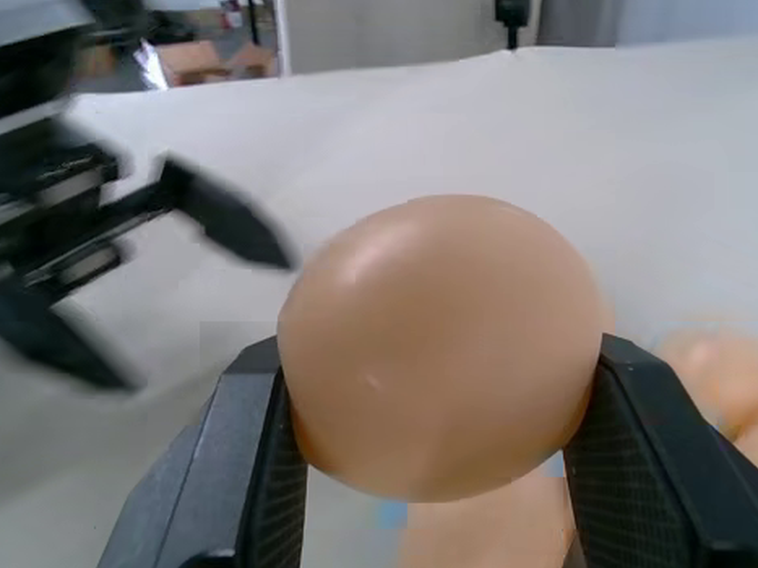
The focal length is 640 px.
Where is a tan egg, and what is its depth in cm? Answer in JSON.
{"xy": [442, 328], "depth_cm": 7.3}
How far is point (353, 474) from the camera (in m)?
0.076
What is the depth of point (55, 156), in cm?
21.6
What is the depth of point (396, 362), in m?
0.073
